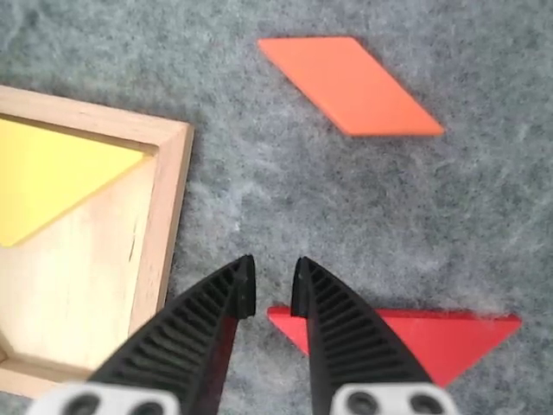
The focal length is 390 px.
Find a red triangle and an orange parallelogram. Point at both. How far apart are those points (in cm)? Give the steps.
Red triangle: at (415, 338), depth ≈ 15.0 cm
Orange parallelogram: at (350, 86), depth ≈ 14.2 cm
Offset in the image plane ≈ 9.7 cm
Depth offset = 15.0 − 14.2 = 0.8 cm
Distance = √(offset in the image plane² + depth offset²) = √(9.7² + 0.8²) = 9.7 cm
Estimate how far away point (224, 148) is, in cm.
15.5
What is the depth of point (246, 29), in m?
0.152
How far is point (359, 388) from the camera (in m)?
0.075
